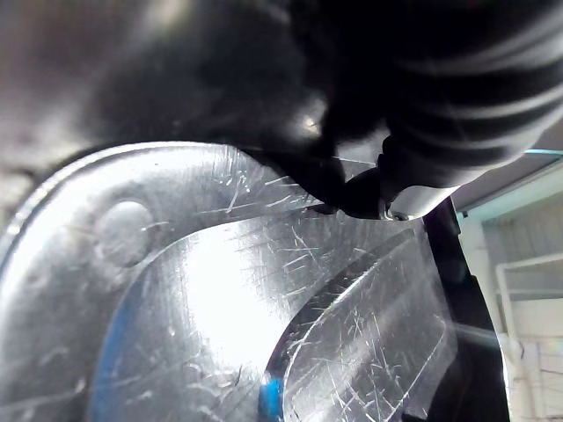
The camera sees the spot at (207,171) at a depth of 9.2 centimeters.
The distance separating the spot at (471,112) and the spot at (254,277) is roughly 9.7 centimeters.
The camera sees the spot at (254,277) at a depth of 8.7 centimeters.
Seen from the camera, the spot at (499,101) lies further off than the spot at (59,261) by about 2.2 centimeters.
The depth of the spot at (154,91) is 7.9 centimeters.
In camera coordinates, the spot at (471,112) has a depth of 9.6 centimeters.
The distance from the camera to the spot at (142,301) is 8.3 centimeters.
